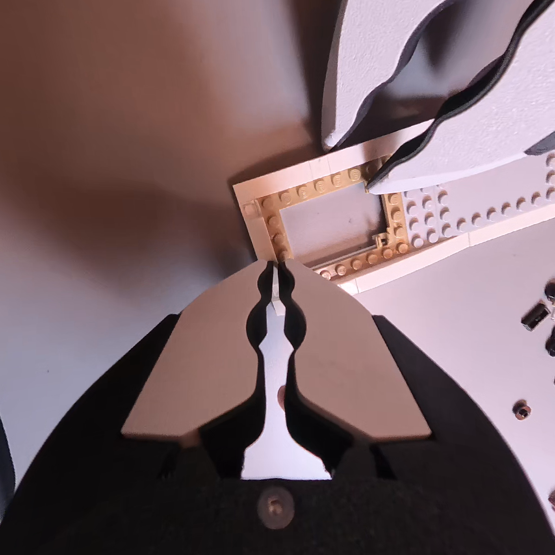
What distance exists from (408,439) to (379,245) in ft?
0.344

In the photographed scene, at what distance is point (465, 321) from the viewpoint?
7.22 inches

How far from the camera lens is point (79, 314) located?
0.144 metres

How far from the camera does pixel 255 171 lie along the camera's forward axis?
14.0cm

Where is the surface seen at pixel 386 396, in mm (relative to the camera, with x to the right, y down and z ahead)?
(24, 27, 71)

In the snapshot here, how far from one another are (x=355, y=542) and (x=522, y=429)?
0.245m

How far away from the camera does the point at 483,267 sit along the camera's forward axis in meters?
0.175

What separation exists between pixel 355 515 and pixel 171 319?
6.8 centimetres

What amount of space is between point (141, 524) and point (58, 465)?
23 millimetres

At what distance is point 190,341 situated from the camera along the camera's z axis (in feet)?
0.280

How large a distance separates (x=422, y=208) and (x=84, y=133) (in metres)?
0.149

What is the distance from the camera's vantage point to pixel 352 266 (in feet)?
0.505

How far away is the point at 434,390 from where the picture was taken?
72mm

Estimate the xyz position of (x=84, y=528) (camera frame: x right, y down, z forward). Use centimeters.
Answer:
(-2.9, 3.7, 4.6)

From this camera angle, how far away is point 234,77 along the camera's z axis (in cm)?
12.8

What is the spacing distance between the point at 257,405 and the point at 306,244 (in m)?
0.096

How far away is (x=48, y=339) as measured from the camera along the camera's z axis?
0.144 m

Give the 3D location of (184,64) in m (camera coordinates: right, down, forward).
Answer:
(-0.036, -0.082, 0.124)
